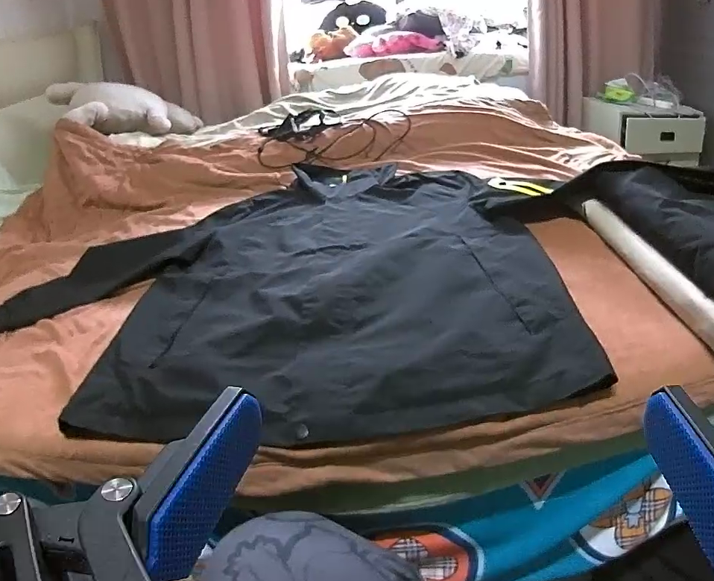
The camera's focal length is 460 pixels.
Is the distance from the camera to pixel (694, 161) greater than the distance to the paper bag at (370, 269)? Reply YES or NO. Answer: I'd need a view that shows the paper bag, and this one doesn't.
Can the camera see the bed right now? Reply YES or NO. Answer: YES
